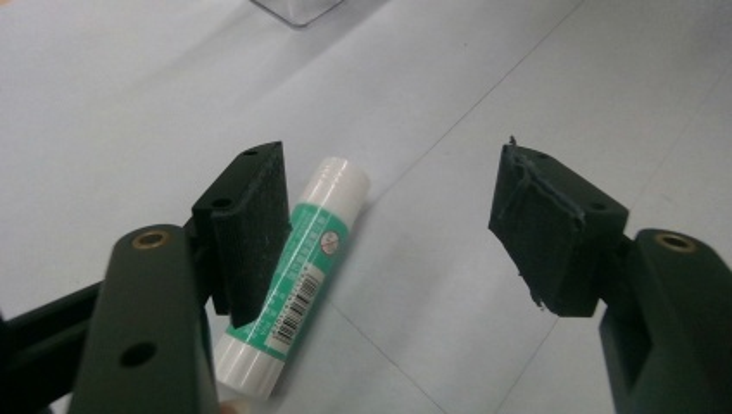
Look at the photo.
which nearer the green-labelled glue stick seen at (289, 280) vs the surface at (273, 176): the surface at (273, 176)
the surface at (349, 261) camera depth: 166 mm
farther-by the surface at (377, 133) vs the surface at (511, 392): 59 mm
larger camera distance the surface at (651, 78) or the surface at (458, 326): the surface at (651, 78)
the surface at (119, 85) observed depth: 222 mm
